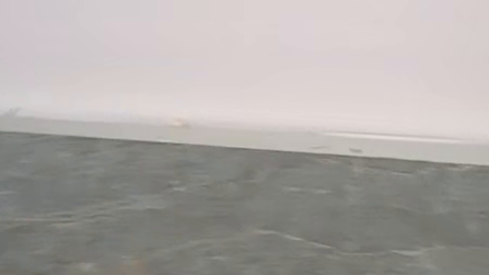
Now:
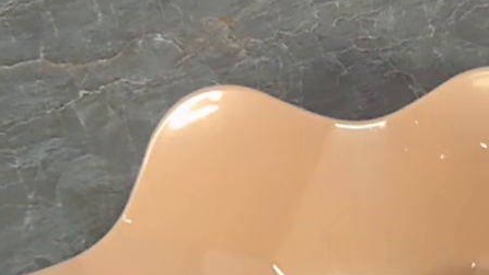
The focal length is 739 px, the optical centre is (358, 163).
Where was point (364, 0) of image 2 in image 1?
[238, 258]
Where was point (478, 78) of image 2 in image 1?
out of view
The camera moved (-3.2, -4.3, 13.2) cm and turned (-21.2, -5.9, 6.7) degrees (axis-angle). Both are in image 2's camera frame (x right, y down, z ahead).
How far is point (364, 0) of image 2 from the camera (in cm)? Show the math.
In image 1: (238, 258)
Lens distortion: small, but non-square pixels can throw off triangulation
Estimated depth ≈ 32.2 cm
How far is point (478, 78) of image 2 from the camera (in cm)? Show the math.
In image 1: out of view, so can't triangulate
Estimated depth ≈ 21.6 cm
